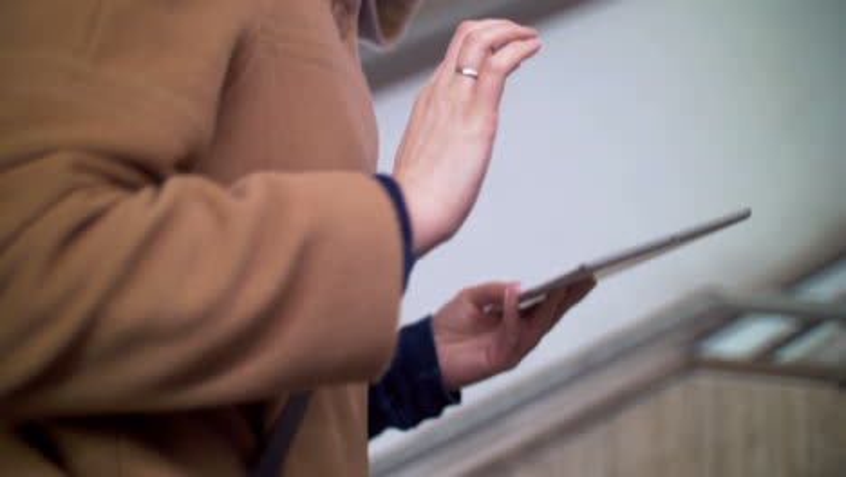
From this vantage point, how far off is the tablet located at (629, 257)?
Close to 801 mm.
